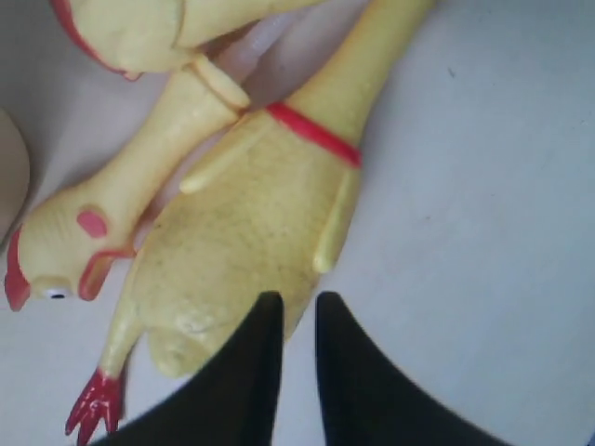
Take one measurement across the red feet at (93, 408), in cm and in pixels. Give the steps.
Real size ≈ 2.6 cm
Endpoints: (77, 400), (118, 421)
Size in the image = √((118 − 77)² + (421 − 400)²) = 46 px
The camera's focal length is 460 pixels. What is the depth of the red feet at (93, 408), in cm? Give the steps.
Depth = focal length × real size ÷ size in the image = 460 × 2.6 ÷ 46 = 26.0 cm
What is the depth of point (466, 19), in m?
0.239
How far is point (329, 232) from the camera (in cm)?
19.3
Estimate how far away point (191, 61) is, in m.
0.212
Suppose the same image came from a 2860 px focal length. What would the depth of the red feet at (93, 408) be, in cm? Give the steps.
Depth = focal length × real size ÷ size in the image = 2860 × 2.6 ÷ 46 = 161.7 cm
